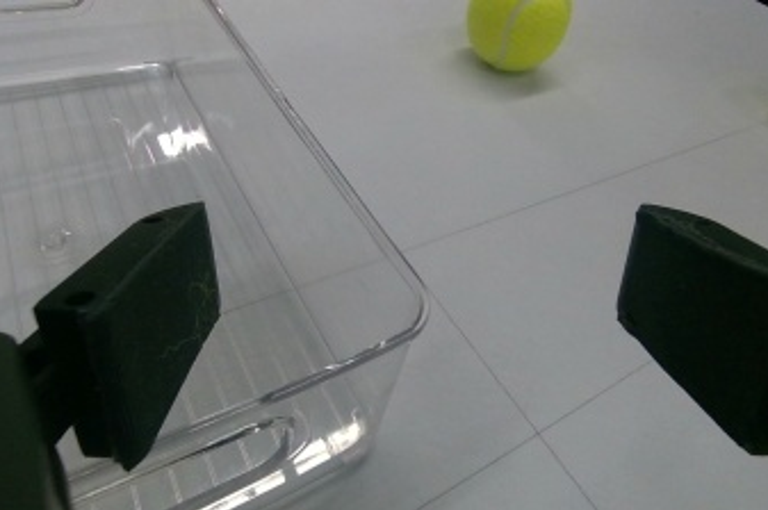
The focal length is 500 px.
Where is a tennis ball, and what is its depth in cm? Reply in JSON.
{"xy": [516, 28], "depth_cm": 29.9}
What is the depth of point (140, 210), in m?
0.204
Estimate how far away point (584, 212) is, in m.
0.254
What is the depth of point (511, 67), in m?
0.323
